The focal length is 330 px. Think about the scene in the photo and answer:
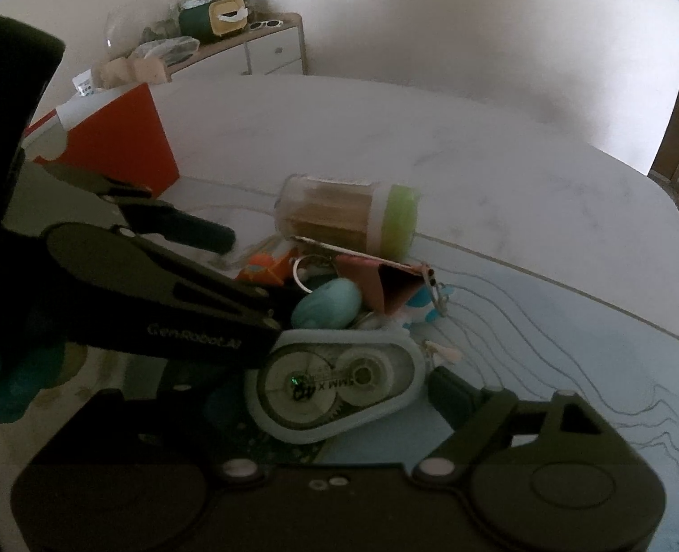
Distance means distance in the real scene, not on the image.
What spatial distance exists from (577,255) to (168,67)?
85.4cm

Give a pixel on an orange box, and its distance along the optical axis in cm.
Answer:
(118, 139), 21.6 cm

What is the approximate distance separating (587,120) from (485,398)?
1114mm

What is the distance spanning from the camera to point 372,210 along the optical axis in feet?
0.586

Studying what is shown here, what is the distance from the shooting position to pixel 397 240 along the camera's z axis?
17.9 cm

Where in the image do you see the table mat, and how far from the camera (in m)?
[547, 346], 0.162 m

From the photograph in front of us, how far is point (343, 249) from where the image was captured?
0.600ft

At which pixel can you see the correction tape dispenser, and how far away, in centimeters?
(338,384), 12.6 centimeters

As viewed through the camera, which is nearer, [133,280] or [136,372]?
[133,280]

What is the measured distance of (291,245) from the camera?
222 mm

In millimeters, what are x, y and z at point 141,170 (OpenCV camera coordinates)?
(-177, -97, 251)

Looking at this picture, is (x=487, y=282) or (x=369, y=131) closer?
(x=487, y=282)

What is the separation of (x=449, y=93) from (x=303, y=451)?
1.116 m

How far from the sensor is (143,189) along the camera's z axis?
172 millimetres

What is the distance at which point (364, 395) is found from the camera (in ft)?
0.414

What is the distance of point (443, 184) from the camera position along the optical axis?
10.23 inches

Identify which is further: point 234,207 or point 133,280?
point 234,207

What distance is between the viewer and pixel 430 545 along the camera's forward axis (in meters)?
0.035

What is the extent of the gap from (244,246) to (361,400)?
0.144 metres

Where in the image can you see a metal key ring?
(304, 267)

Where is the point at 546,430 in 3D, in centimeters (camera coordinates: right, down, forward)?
(5.0, 3.7, 6.3)
